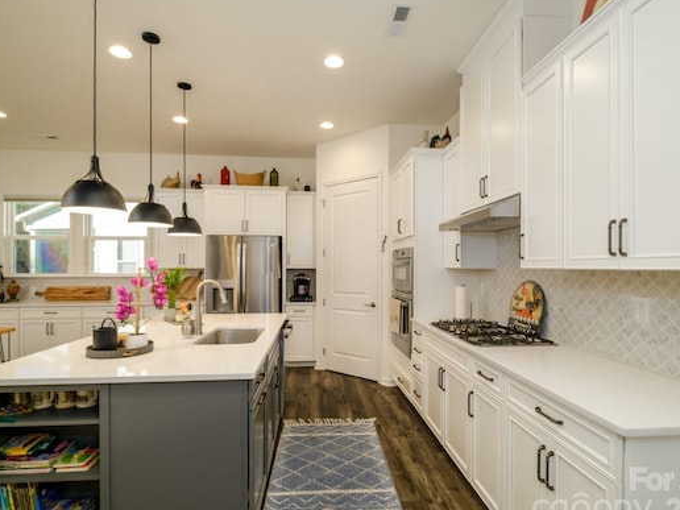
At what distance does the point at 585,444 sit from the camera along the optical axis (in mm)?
1242

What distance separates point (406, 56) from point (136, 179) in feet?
14.0

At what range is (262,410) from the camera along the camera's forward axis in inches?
81.4

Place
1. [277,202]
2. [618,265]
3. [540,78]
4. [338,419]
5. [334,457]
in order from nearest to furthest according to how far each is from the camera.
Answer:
1. [618,265]
2. [540,78]
3. [334,457]
4. [338,419]
5. [277,202]

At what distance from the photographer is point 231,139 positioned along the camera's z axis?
4818 millimetres

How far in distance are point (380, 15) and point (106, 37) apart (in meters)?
1.92

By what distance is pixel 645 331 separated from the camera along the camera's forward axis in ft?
5.53

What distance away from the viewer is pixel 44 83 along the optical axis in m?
3.36

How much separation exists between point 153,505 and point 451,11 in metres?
3.18

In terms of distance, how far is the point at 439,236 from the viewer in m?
3.47

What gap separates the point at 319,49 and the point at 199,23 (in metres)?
0.84

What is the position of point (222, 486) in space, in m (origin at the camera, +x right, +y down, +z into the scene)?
(-0.54, 1.06, 1.68)

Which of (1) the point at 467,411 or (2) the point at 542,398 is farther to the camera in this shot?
(1) the point at 467,411

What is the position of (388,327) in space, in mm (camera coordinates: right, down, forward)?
(550, 831, 4233)

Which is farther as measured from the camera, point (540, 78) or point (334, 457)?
point (334, 457)

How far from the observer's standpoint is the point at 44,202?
5.47 metres

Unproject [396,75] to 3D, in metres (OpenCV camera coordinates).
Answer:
(0.48, -1.53, 3.23)

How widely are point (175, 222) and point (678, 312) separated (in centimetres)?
341

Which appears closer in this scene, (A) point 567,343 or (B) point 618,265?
(B) point 618,265

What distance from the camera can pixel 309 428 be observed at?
306 cm

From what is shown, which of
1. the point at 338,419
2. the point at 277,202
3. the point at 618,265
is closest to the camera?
the point at 618,265

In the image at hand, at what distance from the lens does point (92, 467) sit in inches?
65.8

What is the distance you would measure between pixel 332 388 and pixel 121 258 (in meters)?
3.66
